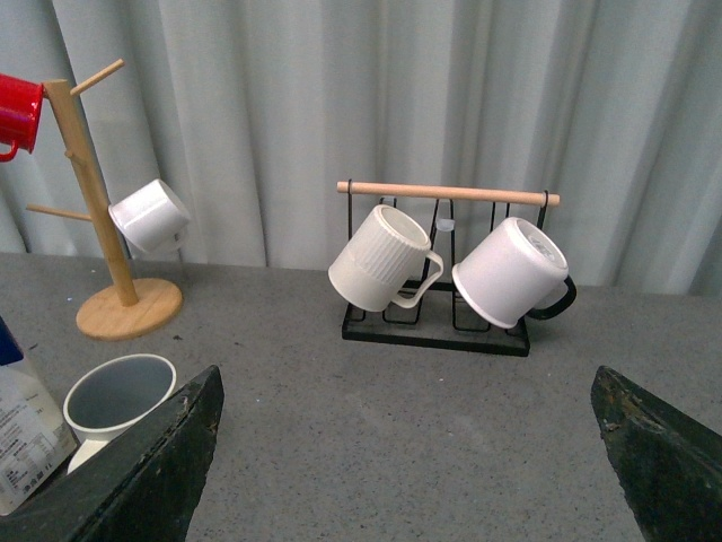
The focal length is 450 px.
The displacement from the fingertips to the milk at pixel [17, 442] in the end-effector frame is 26.6 centimetres left, 20.4 centimetres down and 15.0 centimetres forward.
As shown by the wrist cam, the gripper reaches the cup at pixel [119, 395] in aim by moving down.
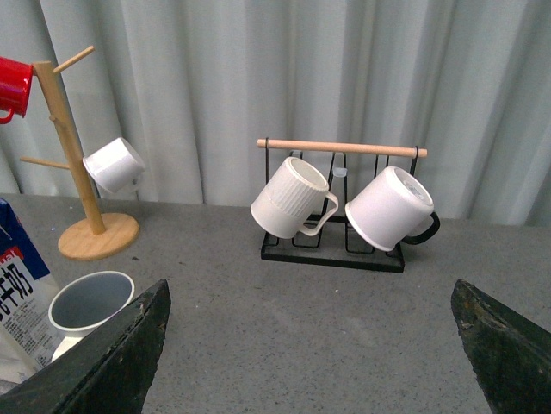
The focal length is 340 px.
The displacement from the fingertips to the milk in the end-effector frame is 25.4 centimetres left, 16.0 centimetres down and 16.3 centimetres forward.
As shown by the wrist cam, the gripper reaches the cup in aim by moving down.
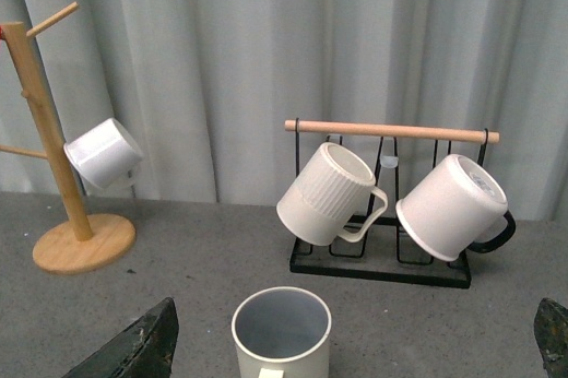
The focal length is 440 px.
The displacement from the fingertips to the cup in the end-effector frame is 3.0 centimetres left, 19.0 centimetres down and 14.6 centimetres forward.
